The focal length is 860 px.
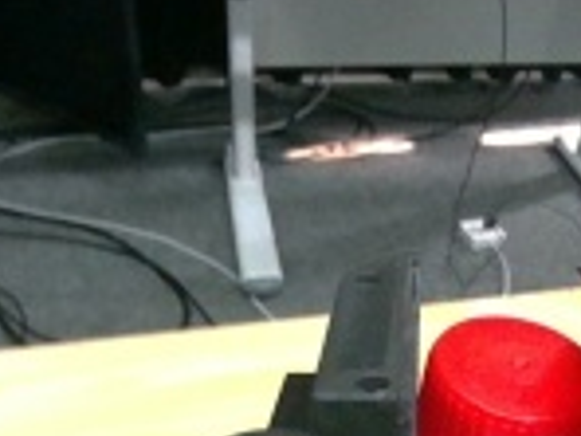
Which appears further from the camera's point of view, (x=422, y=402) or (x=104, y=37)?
(x=104, y=37)

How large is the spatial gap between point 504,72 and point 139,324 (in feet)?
4.252

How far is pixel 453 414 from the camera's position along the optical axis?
0.080 m

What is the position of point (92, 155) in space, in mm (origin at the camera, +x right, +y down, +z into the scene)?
(-396, -124, 1864)

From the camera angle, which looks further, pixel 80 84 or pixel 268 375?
pixel 80 84

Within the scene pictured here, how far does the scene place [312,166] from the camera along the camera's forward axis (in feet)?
6.020

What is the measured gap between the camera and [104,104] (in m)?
1.627

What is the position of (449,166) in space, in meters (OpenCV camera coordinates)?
(0.349, -0.110, 1.841)

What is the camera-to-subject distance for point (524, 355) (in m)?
0.085

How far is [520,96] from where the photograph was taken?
217.4 centimetres

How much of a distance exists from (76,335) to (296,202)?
52.6 centimetres

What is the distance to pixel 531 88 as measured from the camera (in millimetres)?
2209

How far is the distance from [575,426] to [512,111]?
209.1 cm

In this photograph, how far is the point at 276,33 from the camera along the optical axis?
1.623 meters

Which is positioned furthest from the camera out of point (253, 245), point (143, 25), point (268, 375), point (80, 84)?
point (143, 25)

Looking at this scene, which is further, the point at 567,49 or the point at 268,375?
the point at 567,49

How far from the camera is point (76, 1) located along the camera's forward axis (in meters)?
1.561

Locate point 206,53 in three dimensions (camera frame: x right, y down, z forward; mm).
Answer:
(-186, -385, 2121)

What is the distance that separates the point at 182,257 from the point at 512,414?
1.488 metres

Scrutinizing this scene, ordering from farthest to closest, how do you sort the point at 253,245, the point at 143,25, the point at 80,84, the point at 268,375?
the point at 143,25, the point at 80,84, the point at 253,245, the point at 268,375

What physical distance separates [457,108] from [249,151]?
65.9 centimetres

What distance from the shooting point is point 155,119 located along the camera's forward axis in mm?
2012

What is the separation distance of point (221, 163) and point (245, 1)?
397mm
